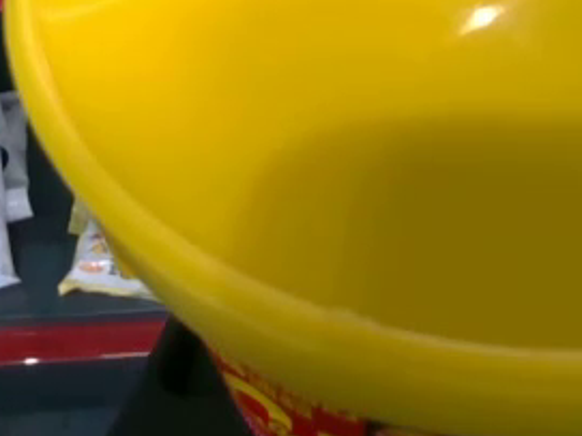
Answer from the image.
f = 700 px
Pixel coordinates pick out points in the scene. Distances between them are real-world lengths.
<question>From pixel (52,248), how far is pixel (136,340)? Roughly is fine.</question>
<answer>127 millimeters</answer>
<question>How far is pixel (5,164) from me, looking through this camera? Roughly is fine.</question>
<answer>732 millimeters</answer>
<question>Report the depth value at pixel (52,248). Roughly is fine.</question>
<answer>709 millimeters</answer>
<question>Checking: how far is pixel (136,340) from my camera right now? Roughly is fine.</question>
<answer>678 millimeters</answer>
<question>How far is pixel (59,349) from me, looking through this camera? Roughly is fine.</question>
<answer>679 millimeters</answer>
